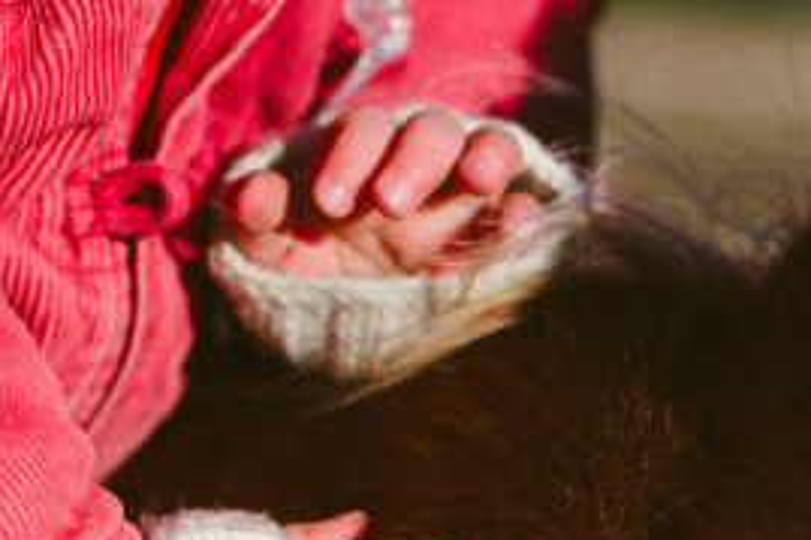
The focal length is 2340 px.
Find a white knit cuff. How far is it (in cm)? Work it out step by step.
Pixel: (387, 300)
Edges: (242, 321), (577, 197)
Size in the image = √((577 - 242)² + (321 - 197)²) = 357 px
True size ≈ 8.0 cm
Depth = focal length · true size / size in the image = 2340 · 8.0 / 357 = 52.4 cm
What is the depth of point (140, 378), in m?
0.567
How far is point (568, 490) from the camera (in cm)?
42.5
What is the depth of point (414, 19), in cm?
62.5
